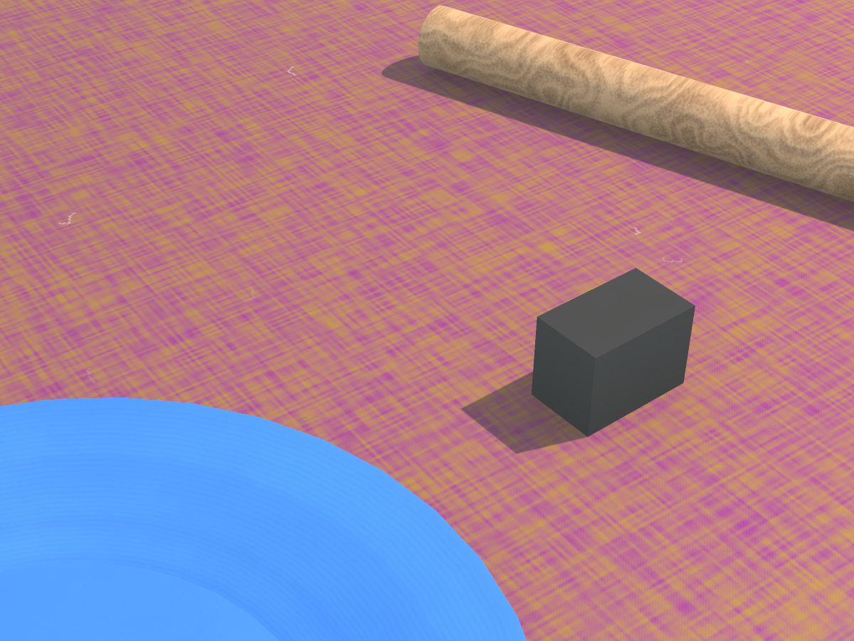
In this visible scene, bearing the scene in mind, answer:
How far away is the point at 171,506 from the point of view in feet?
1.247

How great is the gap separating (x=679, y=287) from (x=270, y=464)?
16.2 cm

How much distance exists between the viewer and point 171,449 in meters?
0.391

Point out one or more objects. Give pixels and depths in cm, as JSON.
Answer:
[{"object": "block", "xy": [611, 350], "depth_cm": 40.5}]

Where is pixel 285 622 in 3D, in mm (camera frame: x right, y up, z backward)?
(-34, -73, -355)

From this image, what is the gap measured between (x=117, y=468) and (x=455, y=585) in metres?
0.099

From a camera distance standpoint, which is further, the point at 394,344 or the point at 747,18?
the point at 747,18

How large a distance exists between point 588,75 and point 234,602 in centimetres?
27.0

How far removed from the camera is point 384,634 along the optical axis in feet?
1.133

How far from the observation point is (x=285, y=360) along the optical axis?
1.460ft

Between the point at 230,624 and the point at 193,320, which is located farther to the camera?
the point at 193,320

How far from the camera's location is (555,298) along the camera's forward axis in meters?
0.473

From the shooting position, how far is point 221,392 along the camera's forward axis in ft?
1.419

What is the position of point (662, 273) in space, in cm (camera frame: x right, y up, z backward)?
(7.8, 1.5, -48.4)

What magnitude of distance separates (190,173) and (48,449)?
166 millimetres

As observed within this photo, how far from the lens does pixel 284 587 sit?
361 mm

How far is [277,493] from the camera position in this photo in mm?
379

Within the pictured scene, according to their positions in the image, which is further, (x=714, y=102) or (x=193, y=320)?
(x=714, y=102)
